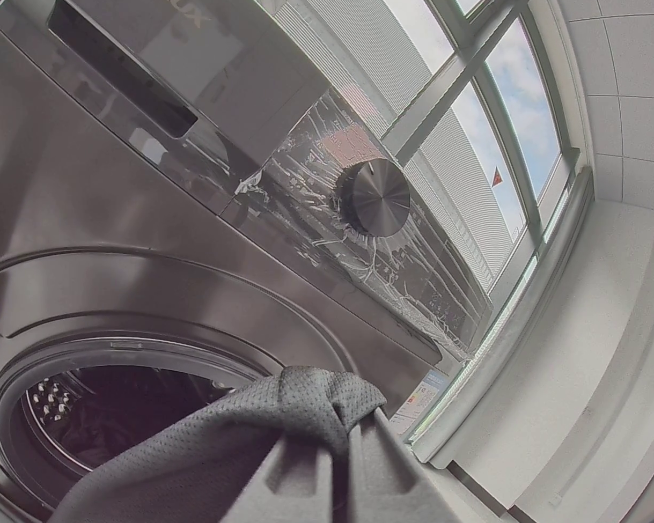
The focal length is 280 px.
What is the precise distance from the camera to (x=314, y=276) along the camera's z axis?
0.206m

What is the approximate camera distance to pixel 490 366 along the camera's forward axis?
5.659 ft

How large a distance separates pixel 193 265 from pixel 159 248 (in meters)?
0.024

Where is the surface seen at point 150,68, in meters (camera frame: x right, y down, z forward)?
(-0.094, -0.100, 0.111)

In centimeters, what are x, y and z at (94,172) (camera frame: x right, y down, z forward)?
(-13.1, -4.8, 12.3)

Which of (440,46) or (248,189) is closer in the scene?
(248,189)

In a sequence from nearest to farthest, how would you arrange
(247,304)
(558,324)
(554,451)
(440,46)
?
(247,304) < (440,46) < (554,451) < (558,324)

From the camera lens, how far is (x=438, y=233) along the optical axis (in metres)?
0.262

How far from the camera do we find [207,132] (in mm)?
140

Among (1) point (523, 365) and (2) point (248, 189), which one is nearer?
(2) point (248, 189)

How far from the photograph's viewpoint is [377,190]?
0.194 metres

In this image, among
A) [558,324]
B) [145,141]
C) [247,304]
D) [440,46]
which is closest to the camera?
[145,141]

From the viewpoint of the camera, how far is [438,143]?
1185 mm

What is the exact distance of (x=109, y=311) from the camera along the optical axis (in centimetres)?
16.1

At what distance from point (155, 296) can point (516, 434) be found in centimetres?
237.3

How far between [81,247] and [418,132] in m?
1.106

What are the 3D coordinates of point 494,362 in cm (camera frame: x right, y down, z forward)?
(117.2, 73.2, 172.6)

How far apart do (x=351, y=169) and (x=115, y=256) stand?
0.168m

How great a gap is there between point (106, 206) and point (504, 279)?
2.258m

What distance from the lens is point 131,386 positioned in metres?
0.446

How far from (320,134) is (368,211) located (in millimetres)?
63

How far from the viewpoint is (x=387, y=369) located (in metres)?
0.286

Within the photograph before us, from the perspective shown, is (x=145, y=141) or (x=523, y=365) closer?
(x=145, y=141)
